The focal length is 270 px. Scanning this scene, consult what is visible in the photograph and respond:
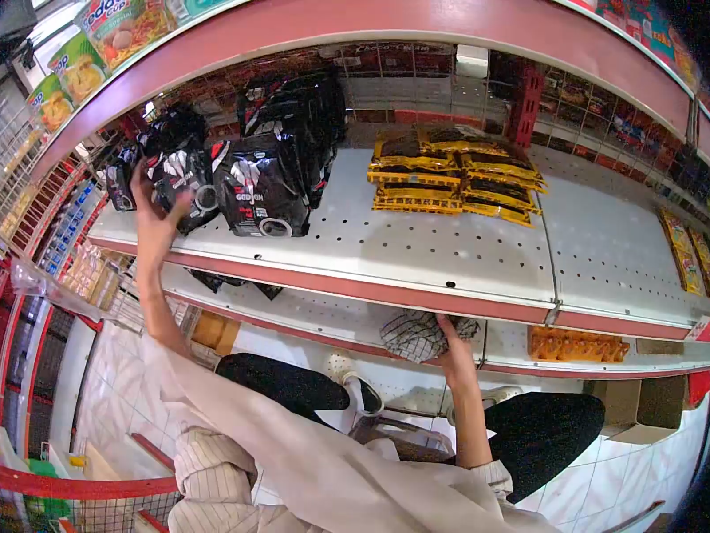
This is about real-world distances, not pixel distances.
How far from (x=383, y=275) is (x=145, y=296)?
297mm

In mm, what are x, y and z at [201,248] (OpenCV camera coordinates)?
(-199, -25, 314)

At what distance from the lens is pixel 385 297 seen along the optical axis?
0.884ft

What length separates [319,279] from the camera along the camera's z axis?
0.284 metres

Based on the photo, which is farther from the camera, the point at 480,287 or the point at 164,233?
the point at 164,233

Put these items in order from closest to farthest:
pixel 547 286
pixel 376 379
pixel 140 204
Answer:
pixel 547 286
pixel 140 204
pixel 376 379

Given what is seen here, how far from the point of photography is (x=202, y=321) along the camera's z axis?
902 millimetres

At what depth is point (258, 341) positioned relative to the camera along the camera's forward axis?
91.0cm

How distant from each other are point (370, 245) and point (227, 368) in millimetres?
730

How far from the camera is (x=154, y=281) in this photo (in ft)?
0.915

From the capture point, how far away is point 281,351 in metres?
0.884

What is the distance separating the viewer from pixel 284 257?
0.954 feet

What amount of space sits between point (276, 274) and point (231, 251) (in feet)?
0.222

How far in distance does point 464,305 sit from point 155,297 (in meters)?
0.366

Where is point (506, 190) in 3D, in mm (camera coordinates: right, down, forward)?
(166, -82, 255)

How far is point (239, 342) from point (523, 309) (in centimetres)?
94.4

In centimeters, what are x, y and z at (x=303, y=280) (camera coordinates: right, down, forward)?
(-5.5, 1.5, 28.7)

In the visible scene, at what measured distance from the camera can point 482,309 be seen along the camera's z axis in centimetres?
24.7

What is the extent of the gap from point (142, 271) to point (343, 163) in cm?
30.7

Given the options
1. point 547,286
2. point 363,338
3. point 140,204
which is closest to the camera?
point 547,286

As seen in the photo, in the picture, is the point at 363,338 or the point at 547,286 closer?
the point at 547,286

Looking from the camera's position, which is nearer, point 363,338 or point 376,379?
point 363,338

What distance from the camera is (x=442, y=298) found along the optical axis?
25.4 cm
